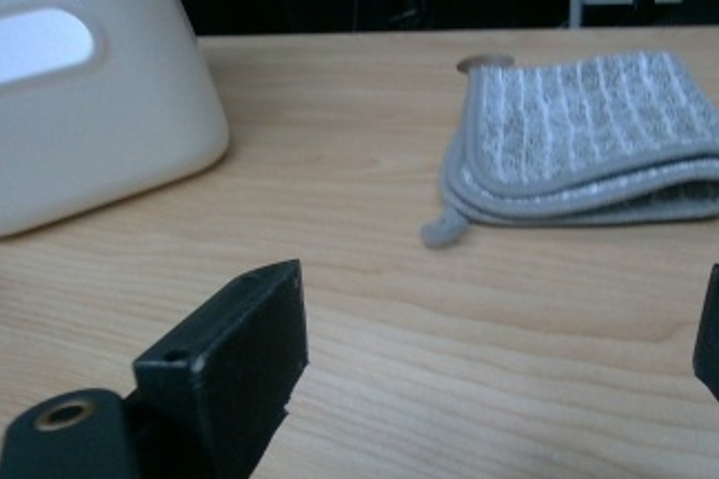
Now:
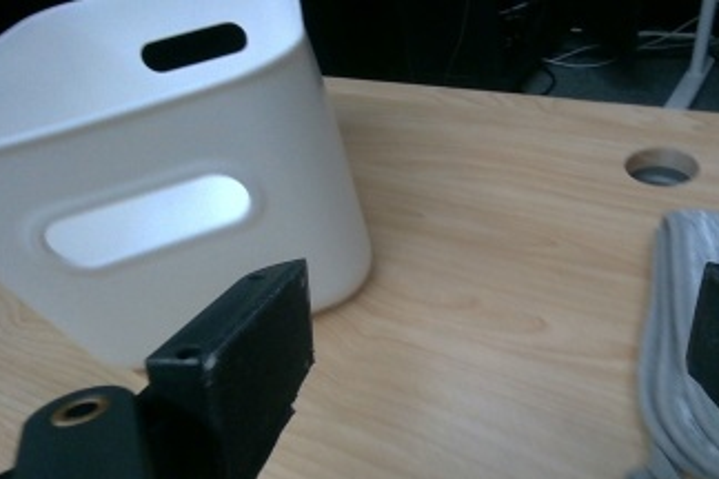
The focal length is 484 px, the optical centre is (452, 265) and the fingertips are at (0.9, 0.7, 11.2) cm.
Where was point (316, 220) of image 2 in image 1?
[161, 72]
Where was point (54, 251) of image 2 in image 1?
out of view
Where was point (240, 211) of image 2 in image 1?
[84, 54]
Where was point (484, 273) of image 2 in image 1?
[331, 140]
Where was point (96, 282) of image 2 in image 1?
out of view
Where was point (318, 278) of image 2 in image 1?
[174, 135]
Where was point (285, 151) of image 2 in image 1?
out of view
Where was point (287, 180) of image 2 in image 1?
[126, 24]
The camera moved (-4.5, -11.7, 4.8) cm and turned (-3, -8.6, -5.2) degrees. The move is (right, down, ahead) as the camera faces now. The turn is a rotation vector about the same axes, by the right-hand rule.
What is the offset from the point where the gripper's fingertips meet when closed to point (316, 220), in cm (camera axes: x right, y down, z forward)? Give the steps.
Same point in image 1: (161, 72)
Lens distortion: small
Corrected for the turn = (161, 72) rotated by (3, 8.6, 5.2) degrees = (265, 36)
Parallax in y = 36 − 220 = -184 px
Pixels from centre = 36 − 265 = -229 px
Depth = (focal length × move down − pixels from centre × move ahead) / parallax = (484 × (-11.7) − (-229) × 4.8) / (-184) = (-5662.8 − (-1099.2)) / (-184) = -4563.6 / (-184) = 24.8 cm
Right of the camera = (x − centre x) × depth / focal length = (316 − 452) × 24.8 / 484 = -7.0 cm
Down from the camera = (y − centre y) × depth / focal length = (220 − 265) × 24.8 / 484 = -2.3 cm
From the fingertips = (right, down, depth) − fingertips = (-7.0, -2.3, 24.8) − (0.9, 0.7, 11.2) = (-7.9, -3.0, 13.6) cm
Between the fingers? no
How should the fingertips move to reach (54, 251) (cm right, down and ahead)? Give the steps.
Same point in image 1: out of view, so can't triangulate
Depth ≈ 20.9 cm
Right of the camera ≈ -17.4 cm
Down from the camera ≈ -0.6 cm
From the fingertips = (right, down, depth) − fingertips = (-17.4, -0.6, 20.9) − (0.9, 0.7, 11.2) = (-18.3, -1.3, 9.7) cm
Between the fingers? no
